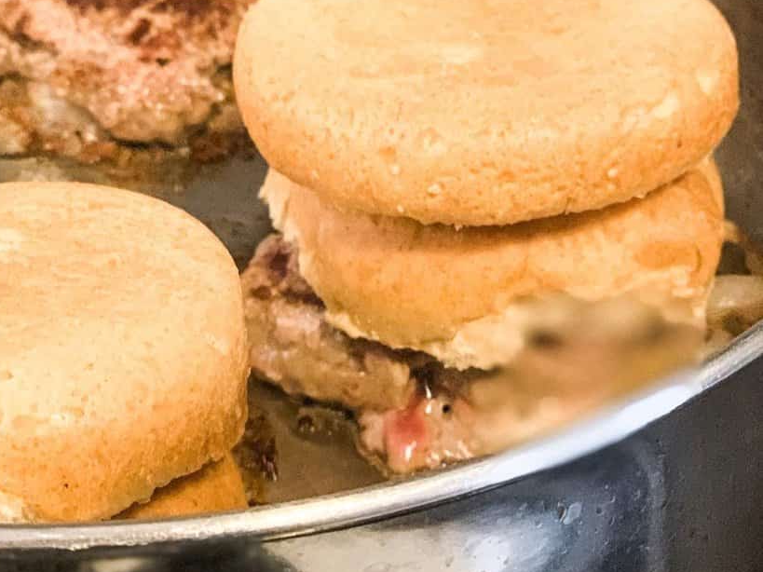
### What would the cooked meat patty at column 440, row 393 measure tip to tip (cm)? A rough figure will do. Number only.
9

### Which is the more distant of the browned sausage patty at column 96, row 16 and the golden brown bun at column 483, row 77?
browned sausage patty

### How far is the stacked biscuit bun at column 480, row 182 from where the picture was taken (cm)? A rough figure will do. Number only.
36

